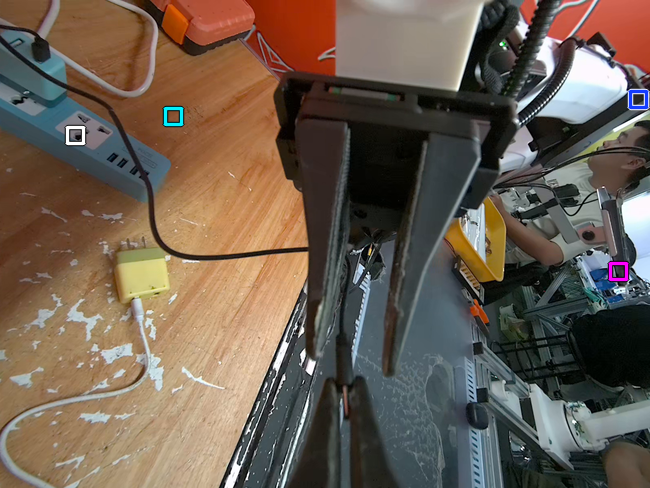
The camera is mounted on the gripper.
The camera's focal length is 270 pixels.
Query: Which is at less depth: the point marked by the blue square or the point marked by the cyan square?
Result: The point marked by the blue square.
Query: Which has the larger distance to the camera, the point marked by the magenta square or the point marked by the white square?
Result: The point marked by the magenta square.
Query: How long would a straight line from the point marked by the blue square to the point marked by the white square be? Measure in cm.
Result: ~59.9 cm.
